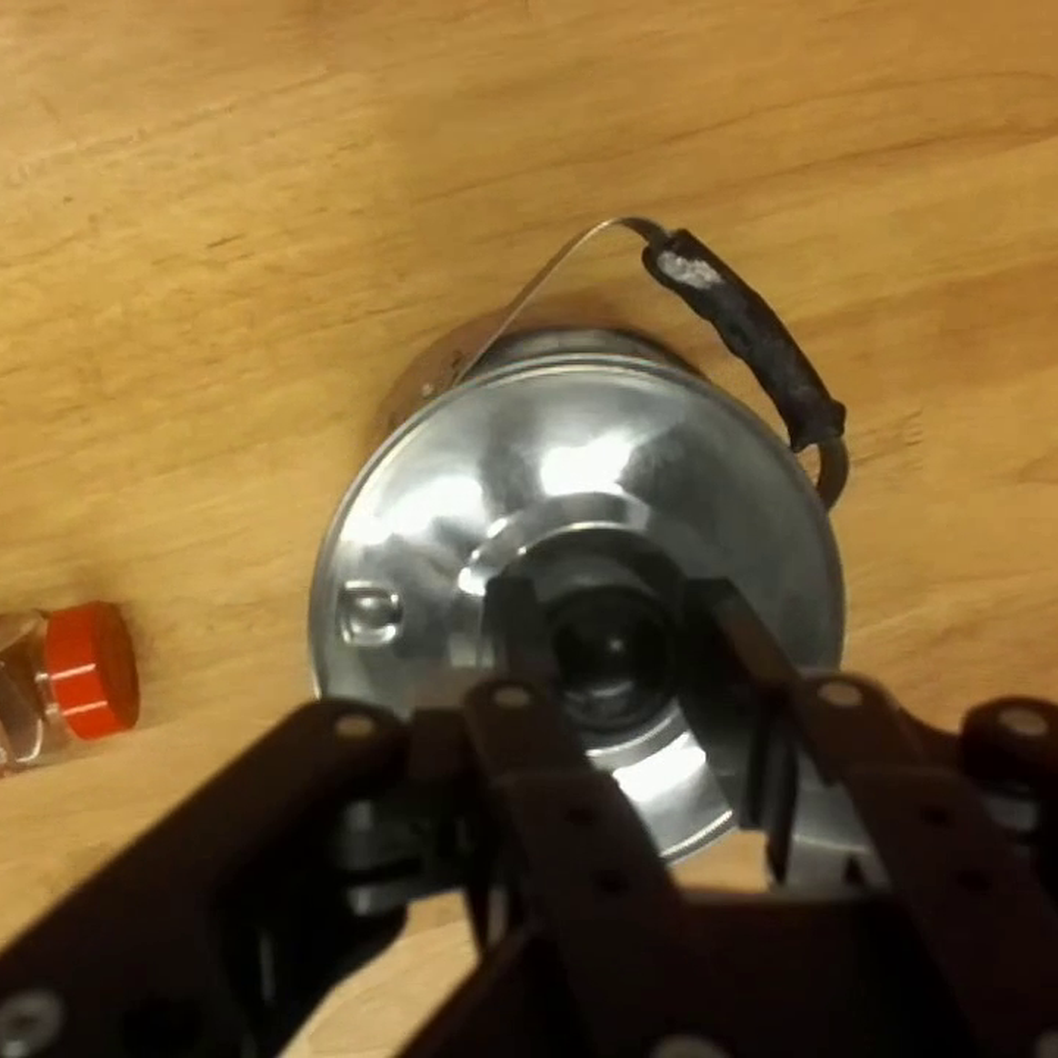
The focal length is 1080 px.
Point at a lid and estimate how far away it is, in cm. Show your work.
Position in the image: (85, 637)
Edges: (75, 606), (107, 735)
Apparent span = √((107 − 75)² + (735 − 606)²) = 133 px
Actual span ≈ 4.2 cm
Depth = focal length × actual span ÷ apparent span = 1080 × 4.2 ÷ 133 = 34.1 cm
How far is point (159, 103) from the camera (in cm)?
32.3
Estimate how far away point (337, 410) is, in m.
0.357
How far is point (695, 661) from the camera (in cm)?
16.8
